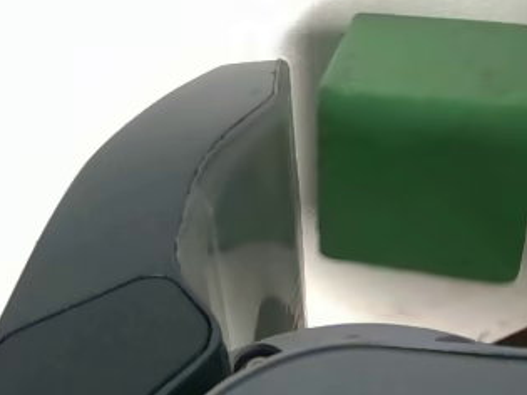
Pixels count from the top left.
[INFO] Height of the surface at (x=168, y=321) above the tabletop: 97 millimeters
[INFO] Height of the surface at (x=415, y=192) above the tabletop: 44 millimeters
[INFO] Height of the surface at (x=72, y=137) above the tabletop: 0 millimeters
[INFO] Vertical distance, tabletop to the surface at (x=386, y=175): 43 millimeters
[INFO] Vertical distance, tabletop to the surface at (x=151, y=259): 89 millimeters
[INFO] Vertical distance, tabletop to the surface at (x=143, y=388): 105 millimeters
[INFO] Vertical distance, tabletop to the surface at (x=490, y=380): 100 millimeters
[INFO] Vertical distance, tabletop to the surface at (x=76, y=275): 92 millimeters
